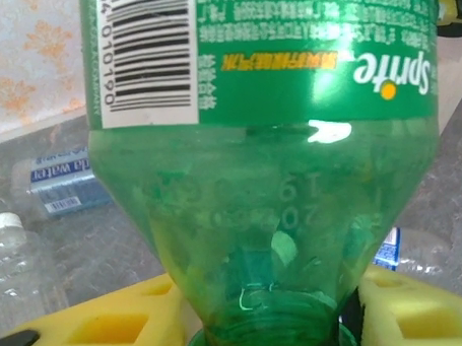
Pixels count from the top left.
Suppose the white cap at [6, 219] was the goal and the gripper had been traveling to the left as the camera sees it. Has it overshot or stopped short? Answer in JSON.
=> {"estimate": "stopped short"}
After rotating the photo 90 degrees counterclockwise, is the green bottle at [259, 31] lower or higher than the white cap at [6, 219]? Answer in JSON.
=> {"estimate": "higher"}
If a printer prints this photo starting from its bottom edge, which of the white cap at [6, 219] or the green bottle at [259, 31] gets printed first? Answer in JSON.
=> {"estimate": "the white cap"}
